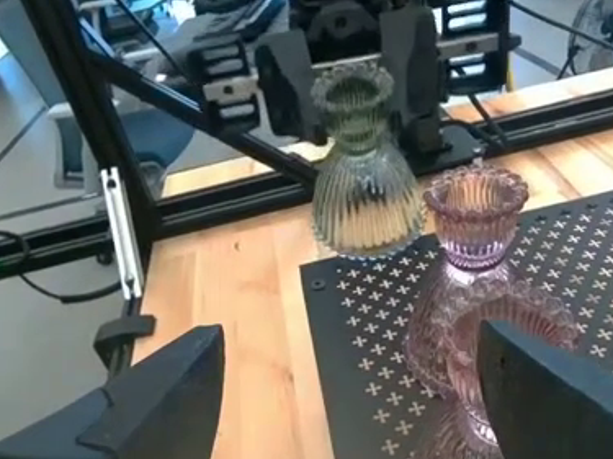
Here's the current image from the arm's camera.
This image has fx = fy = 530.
To center the holder at (363, 167) on the gripper's axis, what sideways and vertical motion is required? Use cm. Positive means left and up.
Answer:
[-1.8, +0.2]
Would the gripper still be short of the holder at (363, 167) after advancing 7 cm in the direction it points? (Y/N)
Answer:
Y
